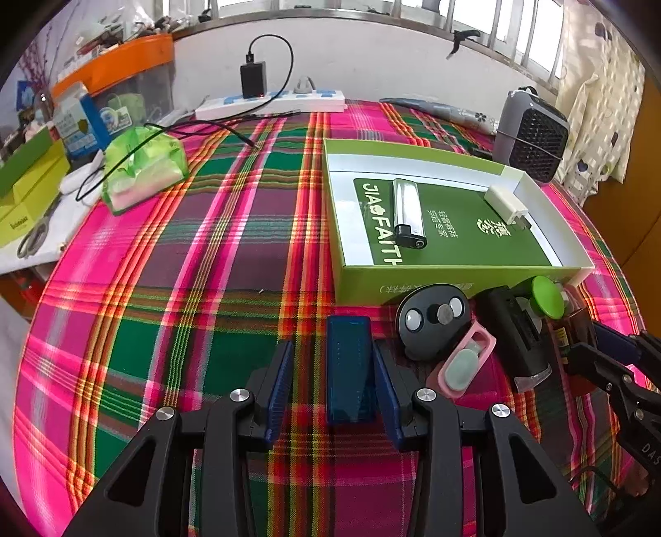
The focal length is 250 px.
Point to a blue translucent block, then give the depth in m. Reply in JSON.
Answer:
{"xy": [351, 372], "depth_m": 0.109}

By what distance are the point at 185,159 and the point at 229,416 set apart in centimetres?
26.3

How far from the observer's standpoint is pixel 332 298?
0.476 feet

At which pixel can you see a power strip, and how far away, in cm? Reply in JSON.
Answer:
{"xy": [273, 103], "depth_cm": 32.7}

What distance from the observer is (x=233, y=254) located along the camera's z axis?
0.532 feet

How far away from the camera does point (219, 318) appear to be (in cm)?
13.5

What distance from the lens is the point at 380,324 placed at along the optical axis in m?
0.137

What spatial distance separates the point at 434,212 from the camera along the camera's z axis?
0.646ft

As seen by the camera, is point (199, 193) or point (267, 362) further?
point (199, 193)

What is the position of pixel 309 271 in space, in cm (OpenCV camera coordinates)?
(-1.2, -0.6, 15.6)

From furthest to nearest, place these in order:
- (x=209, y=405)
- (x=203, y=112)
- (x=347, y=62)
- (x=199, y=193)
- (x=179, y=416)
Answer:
1. (x=347, y=62)
2. (x=203, y=112)
3. (x=199, y=193)
4. (x=209, y=405)
5. (x=179, y=416)

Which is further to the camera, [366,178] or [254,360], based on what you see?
[366,178]

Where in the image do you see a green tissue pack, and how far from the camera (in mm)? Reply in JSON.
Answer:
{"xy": [143, 165], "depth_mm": 173}

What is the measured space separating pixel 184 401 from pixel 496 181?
341 mm

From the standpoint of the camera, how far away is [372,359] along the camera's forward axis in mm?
112

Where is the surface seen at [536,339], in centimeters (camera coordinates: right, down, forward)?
(12.5, 3.5, 11.4)

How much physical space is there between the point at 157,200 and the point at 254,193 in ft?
0.343

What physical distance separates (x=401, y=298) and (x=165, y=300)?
0.477ft

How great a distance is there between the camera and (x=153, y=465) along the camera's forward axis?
42 mm

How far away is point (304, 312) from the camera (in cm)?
13.9
